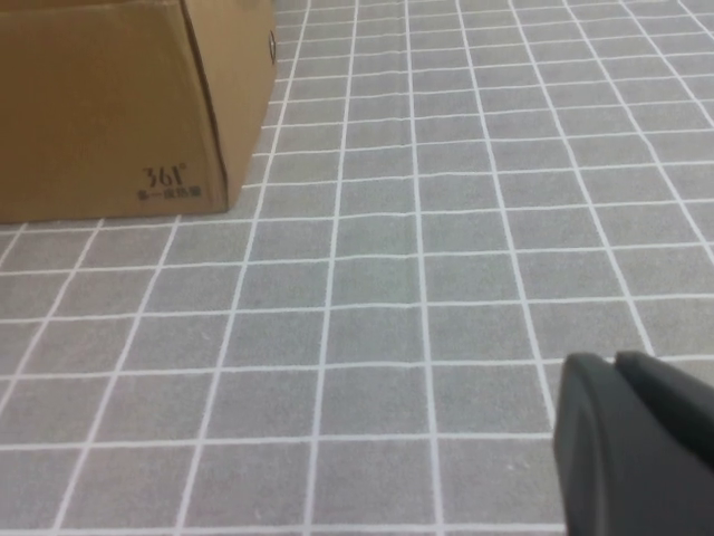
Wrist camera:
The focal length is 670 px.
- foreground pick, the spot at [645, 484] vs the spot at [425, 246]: spot at [645, 484]
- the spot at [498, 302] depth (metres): 0.330
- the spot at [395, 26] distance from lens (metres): 0.624
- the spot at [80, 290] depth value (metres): 0.363
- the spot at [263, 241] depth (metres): 0.384
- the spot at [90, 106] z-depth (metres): 0.363
